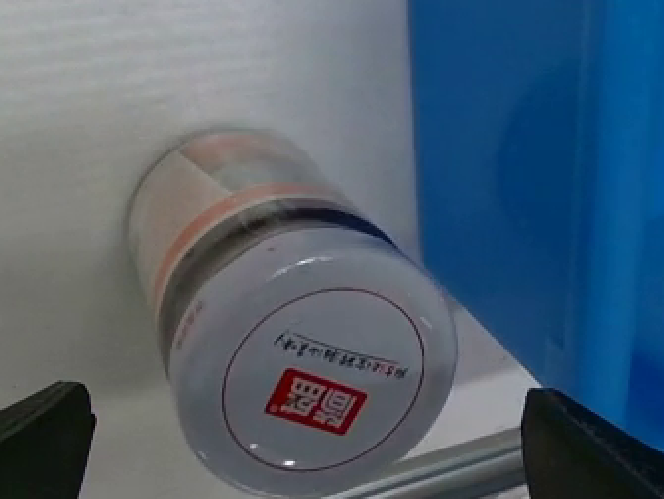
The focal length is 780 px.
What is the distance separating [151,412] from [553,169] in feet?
0.534

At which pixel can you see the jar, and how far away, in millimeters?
(296, 369), 156 millimeters

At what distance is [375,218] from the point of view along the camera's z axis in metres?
0.260

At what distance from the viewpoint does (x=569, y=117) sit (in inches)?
5.85

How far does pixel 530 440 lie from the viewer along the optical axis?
141mm

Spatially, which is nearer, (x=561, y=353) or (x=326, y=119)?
(x=561, y=353)

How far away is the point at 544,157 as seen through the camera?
16.2 cm

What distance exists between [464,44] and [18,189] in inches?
4.97

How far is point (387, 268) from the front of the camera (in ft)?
0.508

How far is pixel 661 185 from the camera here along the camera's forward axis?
0.949ft

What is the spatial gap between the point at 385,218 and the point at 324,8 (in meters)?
0.070

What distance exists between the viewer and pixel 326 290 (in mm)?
153

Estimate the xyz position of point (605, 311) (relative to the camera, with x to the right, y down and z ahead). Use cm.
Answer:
(5.5, 1.3, 15.7)

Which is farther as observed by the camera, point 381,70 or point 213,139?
point 381,70

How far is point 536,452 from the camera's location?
0.445 feet

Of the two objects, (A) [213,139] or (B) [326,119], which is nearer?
(A) [213,139]

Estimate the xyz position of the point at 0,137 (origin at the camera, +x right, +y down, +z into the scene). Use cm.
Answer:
(-8.9, -3.0, 21.2)

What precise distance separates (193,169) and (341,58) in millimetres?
62
